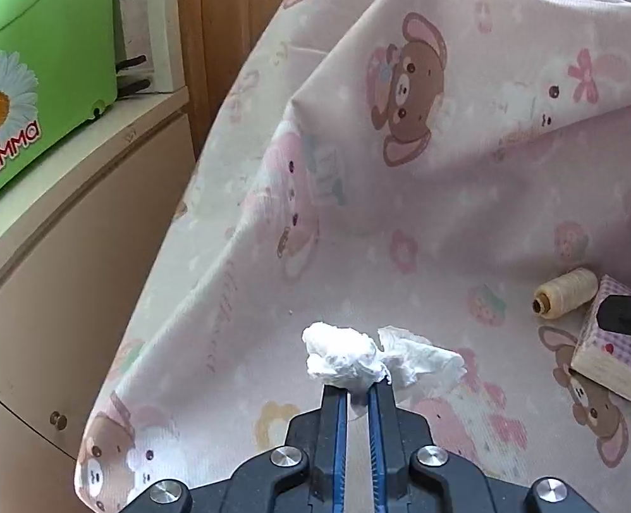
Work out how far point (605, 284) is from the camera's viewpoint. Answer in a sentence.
I'd estimate 0.20 meters.
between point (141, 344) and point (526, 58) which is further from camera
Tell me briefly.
Probably point (141, 344).
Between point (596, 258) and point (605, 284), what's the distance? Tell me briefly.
0.02 meters or so.
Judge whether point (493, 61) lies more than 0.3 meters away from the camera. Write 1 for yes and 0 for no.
0
